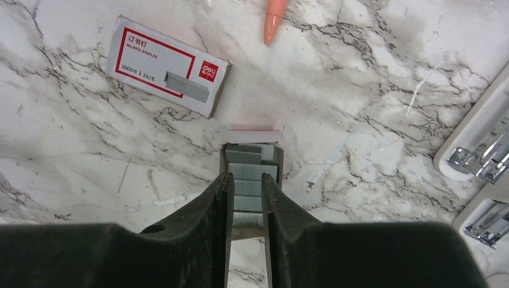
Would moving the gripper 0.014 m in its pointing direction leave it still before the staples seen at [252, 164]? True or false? true
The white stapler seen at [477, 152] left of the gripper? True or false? false
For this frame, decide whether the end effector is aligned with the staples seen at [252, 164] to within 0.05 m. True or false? true
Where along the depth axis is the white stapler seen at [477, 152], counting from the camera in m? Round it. 0.16 m
